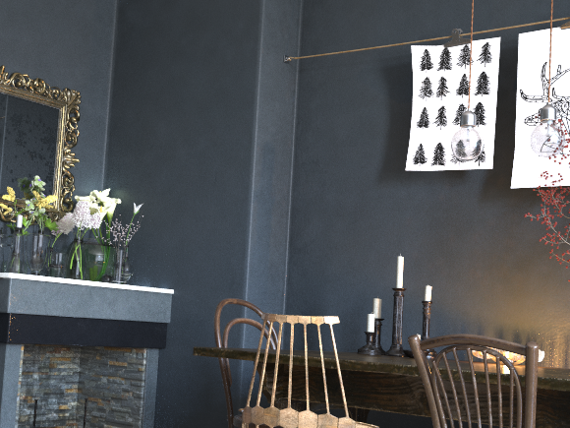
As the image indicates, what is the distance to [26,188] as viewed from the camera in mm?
4421

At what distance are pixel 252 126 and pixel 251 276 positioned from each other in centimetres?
73

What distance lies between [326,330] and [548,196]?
1201mm

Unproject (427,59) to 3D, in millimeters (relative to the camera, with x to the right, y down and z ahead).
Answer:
(625, -677, 3933)

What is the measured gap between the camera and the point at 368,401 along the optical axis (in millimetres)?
2833

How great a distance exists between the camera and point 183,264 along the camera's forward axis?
440 cm

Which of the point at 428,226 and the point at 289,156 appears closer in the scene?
the point at 428,226

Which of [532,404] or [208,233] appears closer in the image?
[532,404]

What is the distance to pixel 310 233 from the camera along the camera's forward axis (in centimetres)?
432

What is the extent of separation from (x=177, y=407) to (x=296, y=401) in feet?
4.43

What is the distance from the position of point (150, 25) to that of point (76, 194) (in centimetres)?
102

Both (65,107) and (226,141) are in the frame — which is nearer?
(226,141)

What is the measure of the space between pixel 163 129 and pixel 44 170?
2.18 ft

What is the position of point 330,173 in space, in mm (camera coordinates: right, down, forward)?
(220, -195, 4291)

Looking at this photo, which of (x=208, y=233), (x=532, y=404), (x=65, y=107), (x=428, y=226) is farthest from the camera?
(x=65, y=107)

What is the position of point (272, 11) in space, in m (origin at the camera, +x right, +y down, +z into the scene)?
(-0.06, -1.00, 4.36)

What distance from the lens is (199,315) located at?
428 cm

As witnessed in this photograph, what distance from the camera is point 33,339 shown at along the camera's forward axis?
12.3ft

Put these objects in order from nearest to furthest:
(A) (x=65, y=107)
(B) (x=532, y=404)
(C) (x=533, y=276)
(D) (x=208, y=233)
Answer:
(B) (x=532, y=404), (C) (x=533, y=276), (D) (x=208, y=233), (A) (x=65, y=107)

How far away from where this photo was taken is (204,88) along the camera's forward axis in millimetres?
4474

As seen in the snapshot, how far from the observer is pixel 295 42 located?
14.8 ft

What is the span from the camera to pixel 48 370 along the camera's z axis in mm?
4459

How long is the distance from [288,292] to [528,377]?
7.77ft
